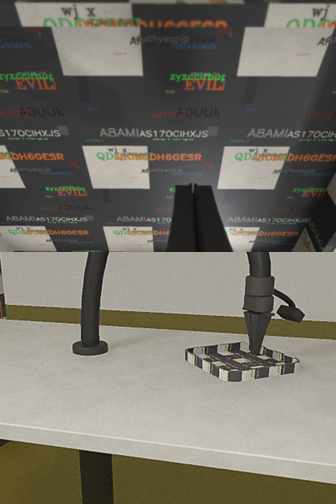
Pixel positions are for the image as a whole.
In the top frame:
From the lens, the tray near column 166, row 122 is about 4.8 in away.
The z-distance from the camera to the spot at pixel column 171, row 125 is 4.8 in.
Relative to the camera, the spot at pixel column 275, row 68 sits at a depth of 4.1 in.
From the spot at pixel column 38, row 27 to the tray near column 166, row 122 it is 2.5 in.
